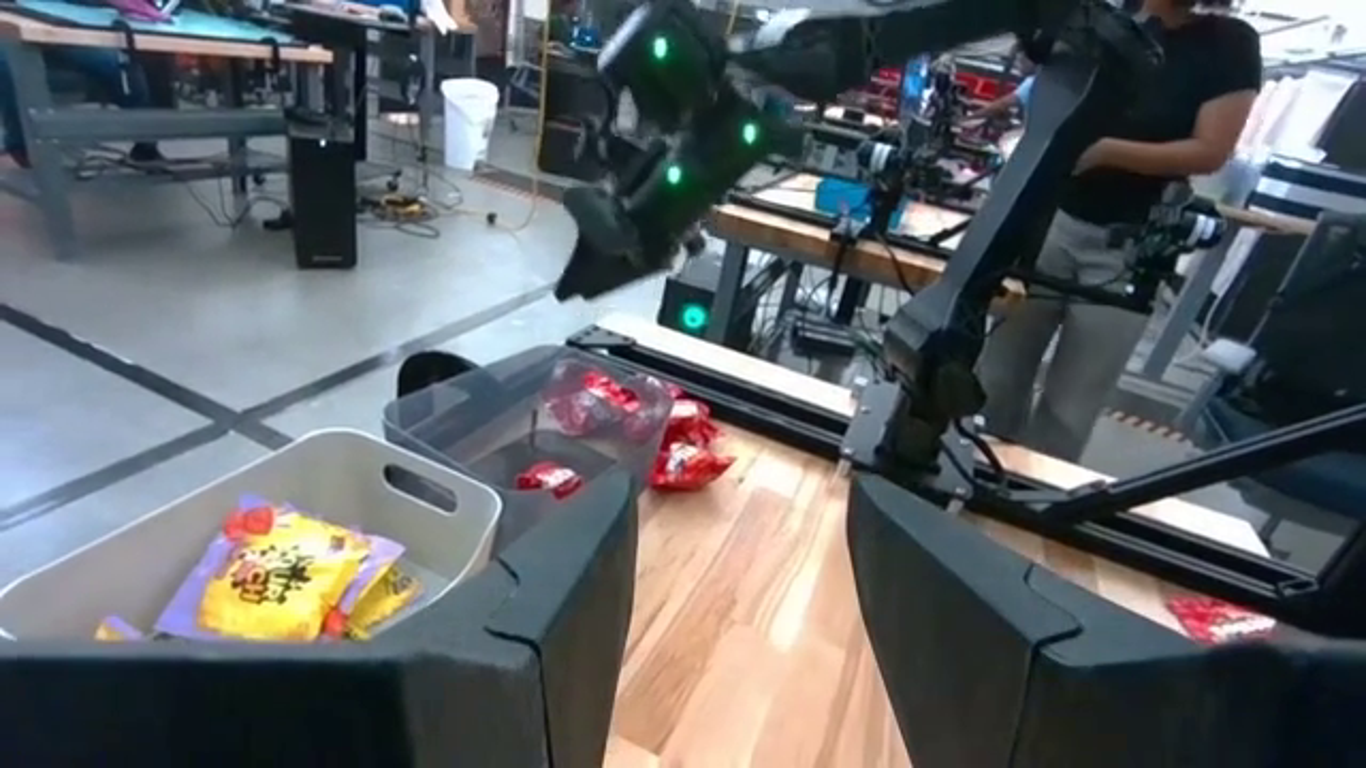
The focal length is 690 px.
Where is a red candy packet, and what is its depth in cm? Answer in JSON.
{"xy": [1217, 621], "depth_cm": 55.4}
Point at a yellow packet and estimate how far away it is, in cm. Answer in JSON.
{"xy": [395, 589], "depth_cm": 41.1}
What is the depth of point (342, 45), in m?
3.497
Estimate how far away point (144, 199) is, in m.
3.427
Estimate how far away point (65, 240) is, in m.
2.722
